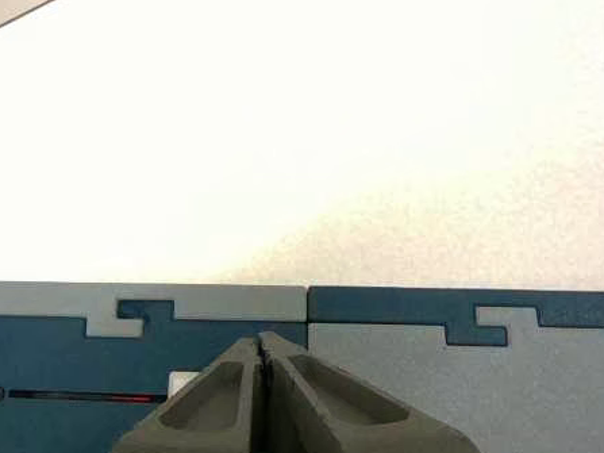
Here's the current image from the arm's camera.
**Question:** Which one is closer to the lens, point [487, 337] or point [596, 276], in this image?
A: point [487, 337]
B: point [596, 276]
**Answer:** A: point [487, 337]

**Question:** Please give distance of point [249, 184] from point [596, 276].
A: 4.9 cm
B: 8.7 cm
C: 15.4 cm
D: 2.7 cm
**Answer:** C: 15.4 cm

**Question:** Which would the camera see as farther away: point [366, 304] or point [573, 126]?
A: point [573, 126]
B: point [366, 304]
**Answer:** A: point [573, 126]

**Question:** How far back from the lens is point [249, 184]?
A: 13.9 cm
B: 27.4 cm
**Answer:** B: 27.4 cm

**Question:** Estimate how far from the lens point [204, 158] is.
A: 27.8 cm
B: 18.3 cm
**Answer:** A: 27.8 cm

